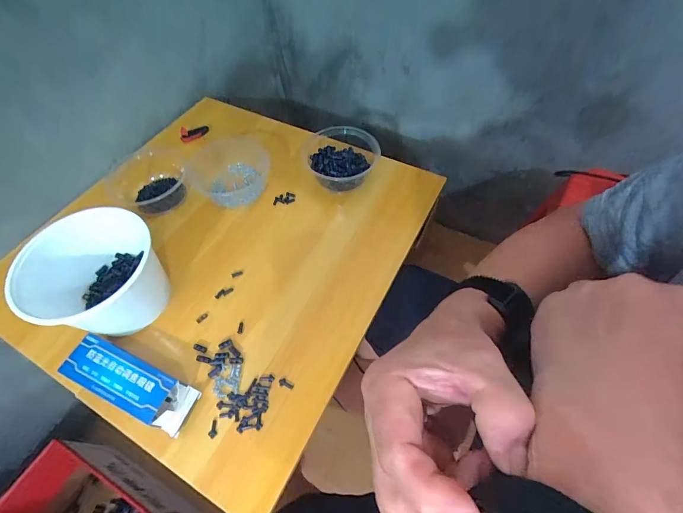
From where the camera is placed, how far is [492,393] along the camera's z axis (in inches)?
6.46

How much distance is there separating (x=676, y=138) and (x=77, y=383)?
1267mm

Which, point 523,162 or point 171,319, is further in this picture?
point 523,162

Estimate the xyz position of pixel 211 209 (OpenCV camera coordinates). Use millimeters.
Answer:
(-224, -82, 591)

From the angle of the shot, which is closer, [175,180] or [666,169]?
[666,169]

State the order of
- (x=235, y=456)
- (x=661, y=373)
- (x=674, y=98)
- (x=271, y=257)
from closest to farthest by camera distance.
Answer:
(x=661, y=373), (x=235, y=456), (x=271, y=257), (x=674, y=98)

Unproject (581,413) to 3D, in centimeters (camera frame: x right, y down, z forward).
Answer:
(10.6, 6.9, 15.1)

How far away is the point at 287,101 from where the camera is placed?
102.4 cm

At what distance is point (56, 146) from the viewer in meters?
0.587

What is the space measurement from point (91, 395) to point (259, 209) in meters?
0.349

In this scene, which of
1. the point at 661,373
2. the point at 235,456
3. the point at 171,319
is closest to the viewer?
the point at 661,373

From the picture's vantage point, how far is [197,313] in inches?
19.64

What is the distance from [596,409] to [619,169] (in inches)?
39.02

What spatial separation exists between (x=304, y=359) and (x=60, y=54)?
57.7cm

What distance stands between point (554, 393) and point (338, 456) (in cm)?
79.1

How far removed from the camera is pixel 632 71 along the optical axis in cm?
74.8

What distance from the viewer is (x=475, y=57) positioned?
0.767 meters

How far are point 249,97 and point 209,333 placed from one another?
33.22 inches

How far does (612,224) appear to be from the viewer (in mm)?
292

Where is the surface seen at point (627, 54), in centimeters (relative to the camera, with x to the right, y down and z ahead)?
(60.9, -42.9, 72.7)

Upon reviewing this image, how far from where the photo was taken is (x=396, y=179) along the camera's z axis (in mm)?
611

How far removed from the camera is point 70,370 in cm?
43.5

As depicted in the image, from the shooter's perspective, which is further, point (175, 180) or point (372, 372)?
point (175, 180)
